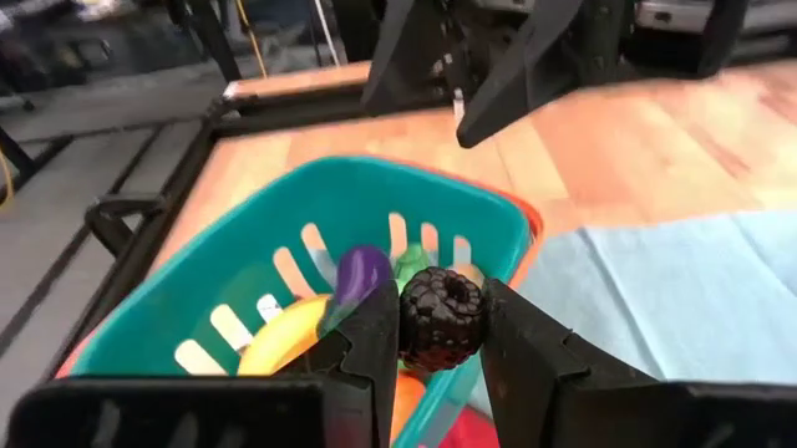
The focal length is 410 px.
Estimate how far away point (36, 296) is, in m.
1.563
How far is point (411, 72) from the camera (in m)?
0.206
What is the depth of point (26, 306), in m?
1.530
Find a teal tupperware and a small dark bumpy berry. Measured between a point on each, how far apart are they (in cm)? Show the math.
Teal tupperware: pixel (341, 193), depth ~ 28.3 cm
Small dark bumpy berry: pixel (443, 306), depth ~ 9.1 cm
Offset in the image plane ~ 6.7 cm
Depth offset = 28.3 - 9.1 = 19.2 cm
Total distance = sqrt(offset in the image plane**2 + depth offset**2) = sqrt(6.7**2 + 19.2**2) = 20.3 cm
